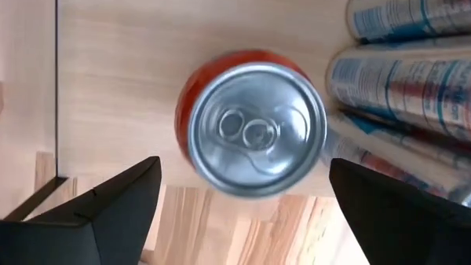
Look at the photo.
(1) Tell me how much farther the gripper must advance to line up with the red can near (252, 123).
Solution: 21 mm along the approach axis.
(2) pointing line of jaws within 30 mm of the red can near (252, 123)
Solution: yes
